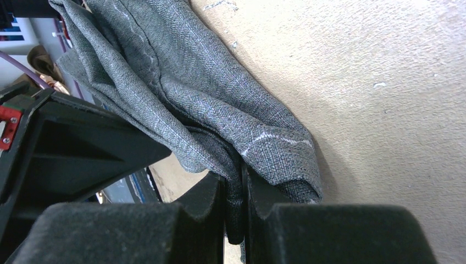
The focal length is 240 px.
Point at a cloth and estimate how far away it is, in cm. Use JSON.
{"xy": [153, 62], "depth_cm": 17.0}
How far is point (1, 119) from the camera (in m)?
0.104
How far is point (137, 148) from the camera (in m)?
0.159
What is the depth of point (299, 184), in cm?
10.8
